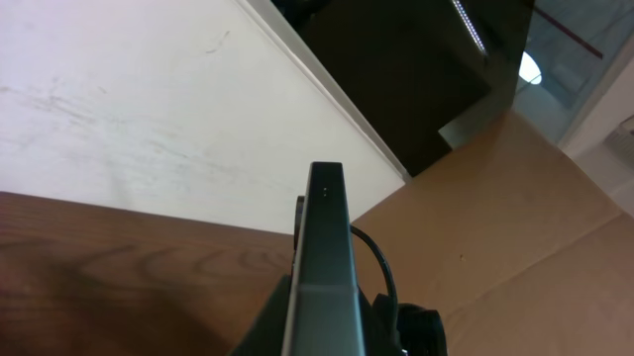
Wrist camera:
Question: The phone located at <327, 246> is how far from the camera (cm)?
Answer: Roughly 8.2 cm

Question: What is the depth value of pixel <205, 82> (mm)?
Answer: Roughly 397 mm

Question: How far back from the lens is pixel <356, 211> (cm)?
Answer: Roughly 109.9 cm

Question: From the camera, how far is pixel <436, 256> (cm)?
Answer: Roughly 100.0 cm

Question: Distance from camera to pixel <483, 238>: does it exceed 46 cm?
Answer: Yes

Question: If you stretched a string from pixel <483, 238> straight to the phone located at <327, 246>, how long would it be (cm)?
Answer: Roughly 100.6 cm

